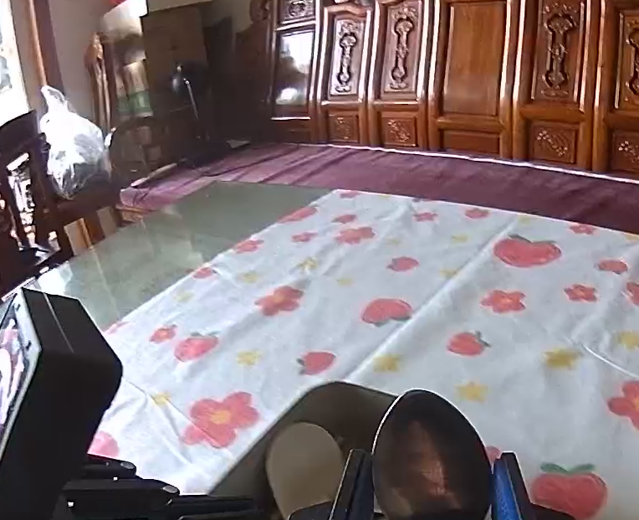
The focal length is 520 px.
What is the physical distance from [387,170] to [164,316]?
856 millimetres

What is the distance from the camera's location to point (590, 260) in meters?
0.52

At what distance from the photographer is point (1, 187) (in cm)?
114.1

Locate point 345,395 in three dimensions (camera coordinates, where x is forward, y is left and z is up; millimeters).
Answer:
(339, -16, -91)

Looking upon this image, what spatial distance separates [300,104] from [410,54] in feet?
1.57

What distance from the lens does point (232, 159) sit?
69.13 inches

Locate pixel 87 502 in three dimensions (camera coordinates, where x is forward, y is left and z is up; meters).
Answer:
(0.200, 0.112, -0.103)

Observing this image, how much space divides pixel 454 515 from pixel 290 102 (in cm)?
184.8

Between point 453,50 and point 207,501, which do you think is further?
point 453,50

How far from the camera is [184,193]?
4.820 feet

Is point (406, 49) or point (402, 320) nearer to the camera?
point (402, 320)

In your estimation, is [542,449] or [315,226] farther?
[315,226]

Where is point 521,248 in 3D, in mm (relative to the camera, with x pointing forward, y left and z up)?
(577, -236, 18)

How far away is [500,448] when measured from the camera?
0.32 m

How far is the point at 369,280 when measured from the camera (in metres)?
0.57

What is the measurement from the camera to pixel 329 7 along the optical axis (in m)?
1.63

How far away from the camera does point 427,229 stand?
672mm

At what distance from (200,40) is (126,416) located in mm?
1892

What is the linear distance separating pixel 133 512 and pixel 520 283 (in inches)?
17.07

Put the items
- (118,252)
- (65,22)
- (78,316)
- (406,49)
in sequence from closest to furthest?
(78,316) < (118,252) < (406,49) < (65,22)

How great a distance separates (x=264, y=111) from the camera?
1.94 meters

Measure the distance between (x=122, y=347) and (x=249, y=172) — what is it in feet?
3.46

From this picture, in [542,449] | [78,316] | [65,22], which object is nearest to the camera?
[78,316]
